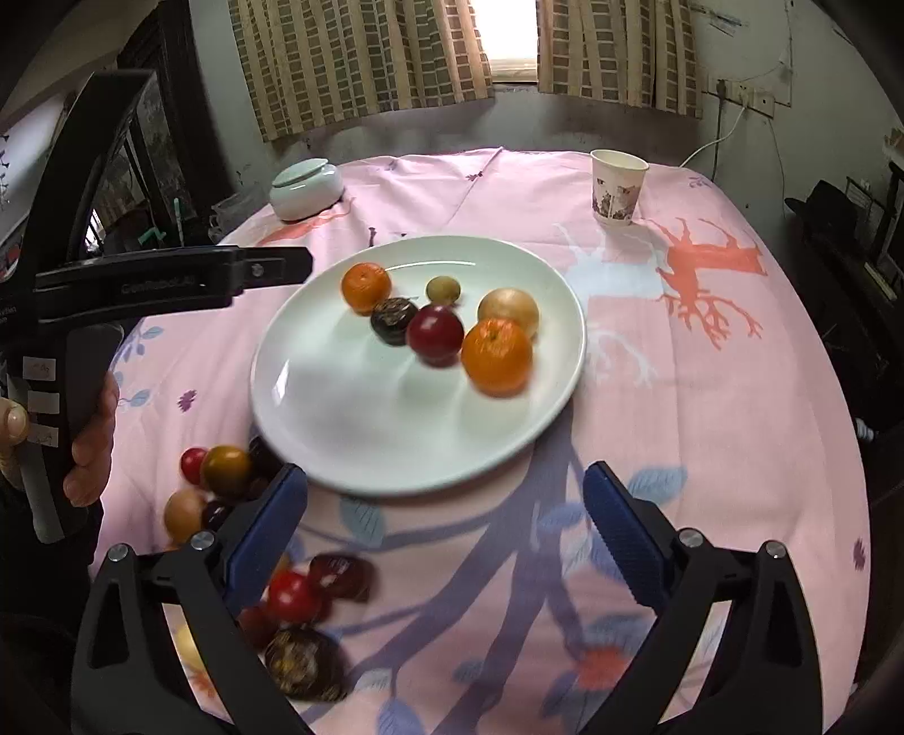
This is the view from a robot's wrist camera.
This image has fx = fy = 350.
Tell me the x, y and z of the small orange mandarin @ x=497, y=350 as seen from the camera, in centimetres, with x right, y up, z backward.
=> (3.0, 1.1, -20.6)
